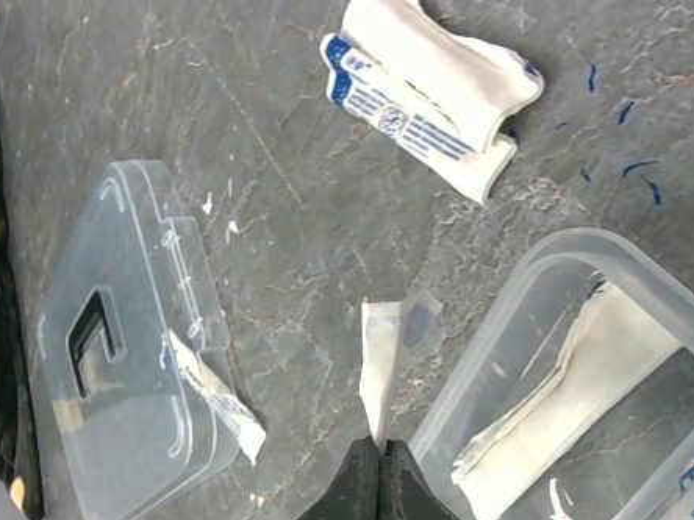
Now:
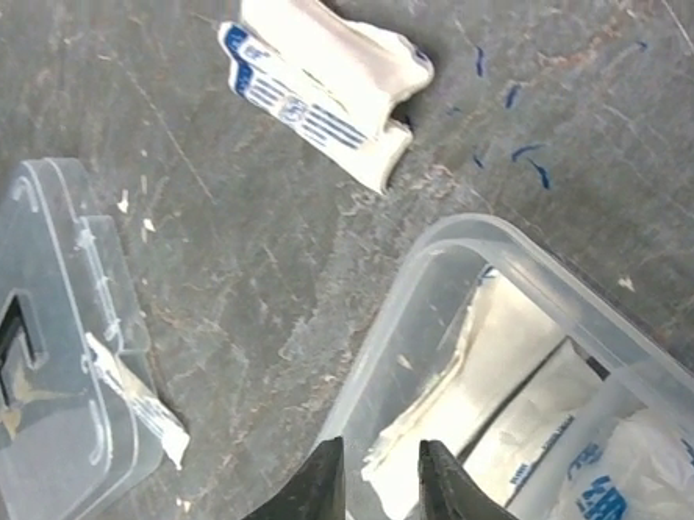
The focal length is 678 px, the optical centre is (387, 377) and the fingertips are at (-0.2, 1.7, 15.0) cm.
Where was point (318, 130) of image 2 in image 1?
[419, 141]
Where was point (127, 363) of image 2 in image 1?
[206, 360]
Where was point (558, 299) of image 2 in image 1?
[676, 313]
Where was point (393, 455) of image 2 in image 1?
[486, 460]
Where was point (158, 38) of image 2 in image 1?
[251, 46]
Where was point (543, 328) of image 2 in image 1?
[653, 341]
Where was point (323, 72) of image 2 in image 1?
[427, 84]
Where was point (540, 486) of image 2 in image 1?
[649, 496]
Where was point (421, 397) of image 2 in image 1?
[518, 405]
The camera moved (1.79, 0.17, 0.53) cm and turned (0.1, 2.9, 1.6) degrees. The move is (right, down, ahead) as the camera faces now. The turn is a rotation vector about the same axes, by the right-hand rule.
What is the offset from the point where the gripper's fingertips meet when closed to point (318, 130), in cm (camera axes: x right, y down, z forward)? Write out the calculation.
In image 1: (419, 141)
Lens distortion: small
Corrected for the turn = (419, 141) rotated by (-0.1, -2.9, -1.6) degrees = (378, 142)
Parallax in x = 378 - 318 = 60 px
Pixels from centre = 378 - 387 = -9 px
Depth = (focal length × move right - pixels from centre × move ahead) / parallax = (678 × 1.79 - (-9) × 0.53) / 60 = (1213.62 - (-4.77)) / 60 = 1218.39 / 60 = 20.3 cm
Right of the camera = (x - centre x) × depth / focal length = (318 - 387) × 20.3 / 678 = -2.1 cm
Down from the camera = (y - centre y) × depth / focal length = (130 - 377) × 20.3 / 678 = -7.4 cm
Offset = (right, down, depth) - fingertips = (-2.1, -7.4, 20.3) - (-0.2, 1.7, 15.0) = (-1.9, -9.1, 5.3) cm
Between the fingers? no
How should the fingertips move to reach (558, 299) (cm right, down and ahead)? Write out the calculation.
In image 1: (676, 313)
Lens distortion: small
Corrected for the turn = (676, 313) rotated by (-0.1, -2.9, -1.6) degrees = (634, 308)
Parallax in x = 634 - 558 = 76 px
Pixels from centre = 634 - 387 = 247 px
Depth = (focal length × move right - pixels from centre × move ahead) / parallax = (678 × 1.79 - 247 × 0.53) / 76 = (1213.62 - 130.91) / 76 = 1082.71 / 76 = 14.2 cm
Right of the camera = (x - centre x) × depth / focal length = (558 - 387) × 14.2 / 678 = 3.6 cm
Down from the camera = (y - centre y) × depth / focal length = (299 - 377) × 14.2 / 678 = -1.6 cm
Offset = (right, down, depth) - fingertips = (3.6, -1.6, 14.2) - (-0.2, 1.7, 15.0) = (3.8, -3.3, -0.8) cm
Between the fingers? no
